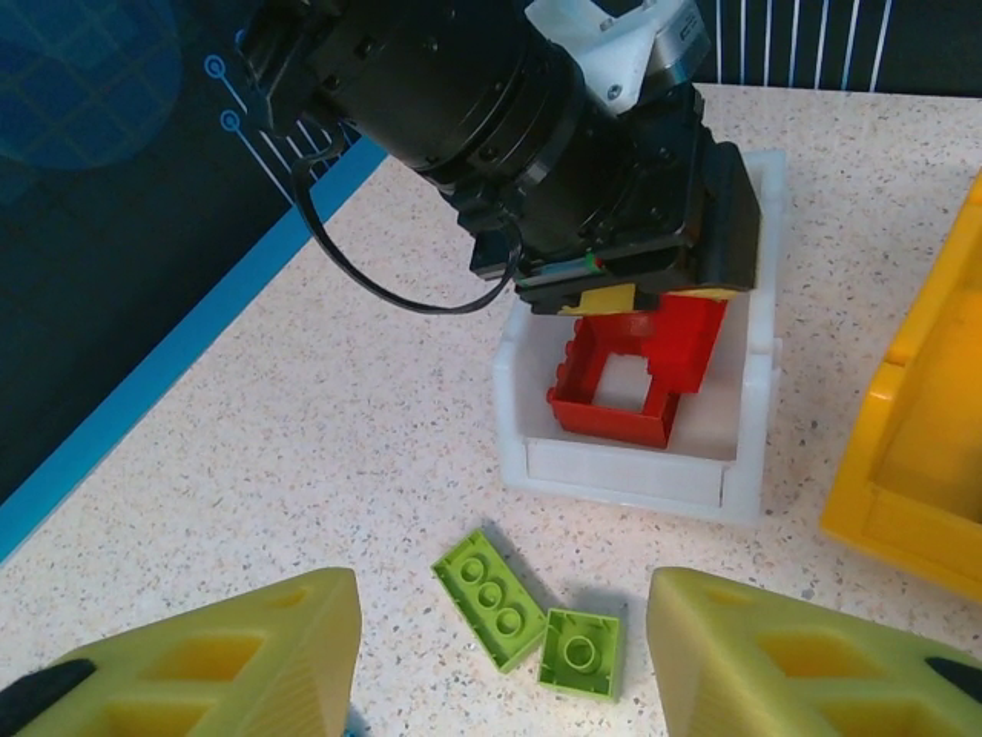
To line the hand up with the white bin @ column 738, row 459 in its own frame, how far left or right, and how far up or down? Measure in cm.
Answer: 9.9 centimeters to the right / 6.8 centimeters down
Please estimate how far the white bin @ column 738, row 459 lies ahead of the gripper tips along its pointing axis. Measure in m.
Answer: 0.138 meters
